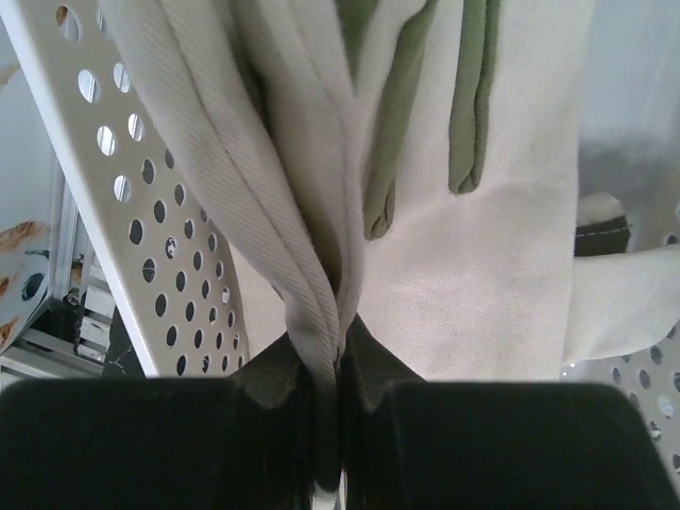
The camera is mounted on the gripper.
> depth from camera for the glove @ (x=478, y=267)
16.2 cm.
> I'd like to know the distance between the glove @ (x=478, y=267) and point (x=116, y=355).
I get 23.5 cm.
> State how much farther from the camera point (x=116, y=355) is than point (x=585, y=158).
My estimate is 9.0 cm.
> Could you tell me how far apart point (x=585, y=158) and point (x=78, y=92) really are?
I get 19.4 cm.
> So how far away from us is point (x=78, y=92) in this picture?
About 10.8 cm.
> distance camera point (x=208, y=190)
It's 7.7 cm away.
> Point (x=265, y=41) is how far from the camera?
I'd say 7.8 cm.
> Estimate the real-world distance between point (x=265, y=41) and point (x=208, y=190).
~3.0 cm
